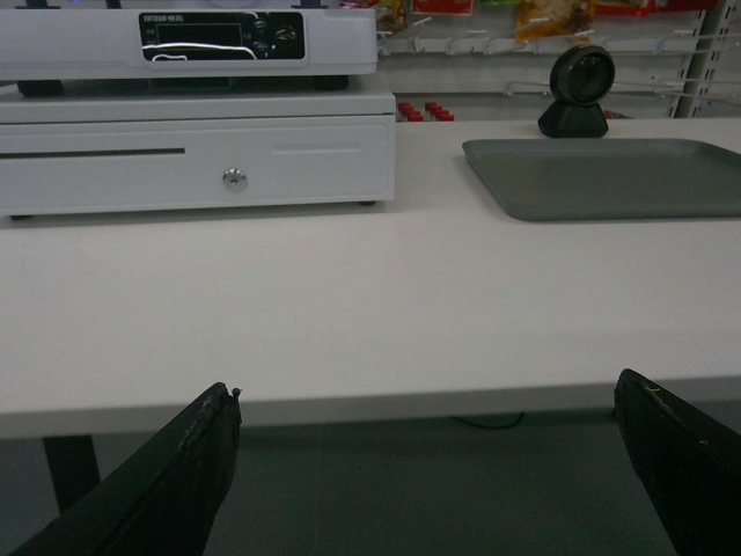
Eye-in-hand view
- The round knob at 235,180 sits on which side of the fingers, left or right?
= left
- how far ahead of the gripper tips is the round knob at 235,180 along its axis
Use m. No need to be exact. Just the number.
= 0.37
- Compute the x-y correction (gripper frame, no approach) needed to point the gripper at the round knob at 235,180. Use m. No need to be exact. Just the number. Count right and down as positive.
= -0.14, 0.07
